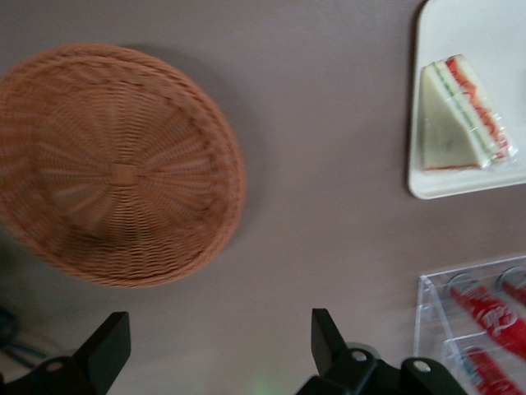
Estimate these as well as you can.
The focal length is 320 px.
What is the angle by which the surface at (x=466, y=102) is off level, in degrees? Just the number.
56

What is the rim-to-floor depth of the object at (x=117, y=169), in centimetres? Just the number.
4.7

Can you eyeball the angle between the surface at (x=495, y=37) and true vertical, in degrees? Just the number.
90

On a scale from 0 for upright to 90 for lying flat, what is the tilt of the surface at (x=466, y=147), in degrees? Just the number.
7

